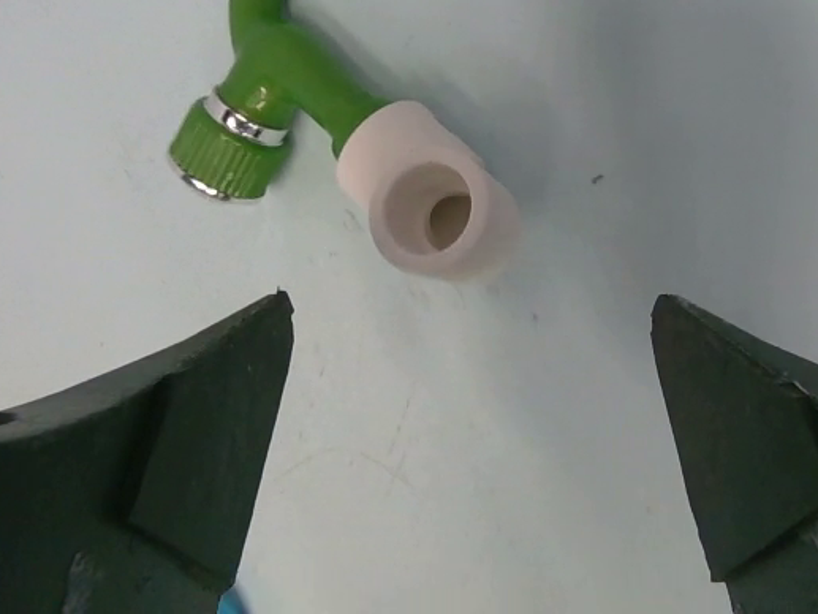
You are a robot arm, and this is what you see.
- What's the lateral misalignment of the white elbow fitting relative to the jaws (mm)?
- left: 8 mm
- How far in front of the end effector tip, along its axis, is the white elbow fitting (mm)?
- 34 mm
